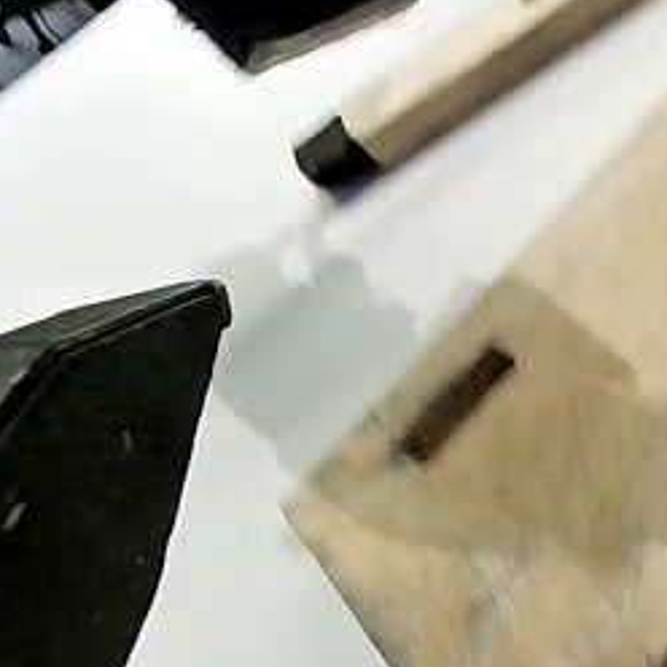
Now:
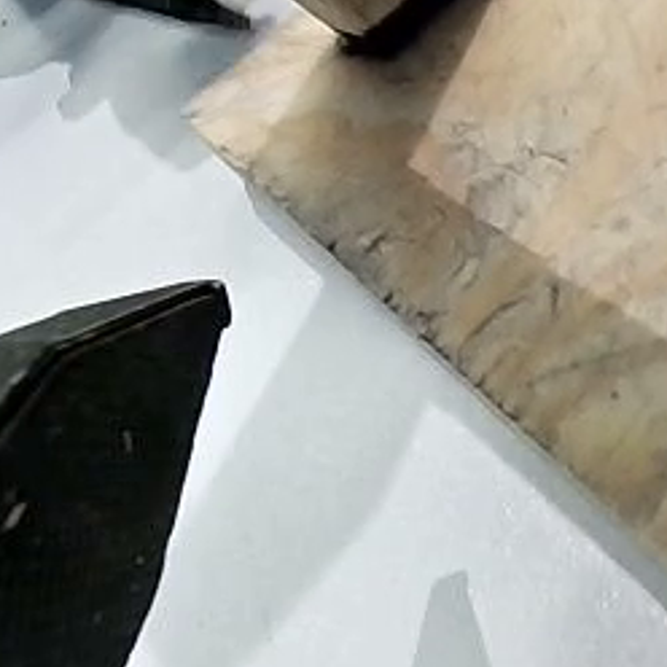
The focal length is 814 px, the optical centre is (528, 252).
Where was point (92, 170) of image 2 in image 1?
[399, 331]
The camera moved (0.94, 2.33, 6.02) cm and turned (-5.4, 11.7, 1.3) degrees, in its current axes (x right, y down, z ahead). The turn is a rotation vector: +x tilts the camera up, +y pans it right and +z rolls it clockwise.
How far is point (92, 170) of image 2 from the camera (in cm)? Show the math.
Match in image 1: (399, 331)
Lens distortion: small
Corrected for the turn = (399, 331) rotated by (5.4, -11.7, -1.3) degrees = (222, 261)
Shift in x = 222 - 92 = 130 px
Pixels from centre = 222 - 528 = -306 px
Depth = (focal length * move right - pixels from centre * move ahead) / shift = (814 * 0.94 - (-306) * 6.02) / 130 = (765.16 - (-1842.12)) / 130 = 2607.28 / 130 = 20.1 cm
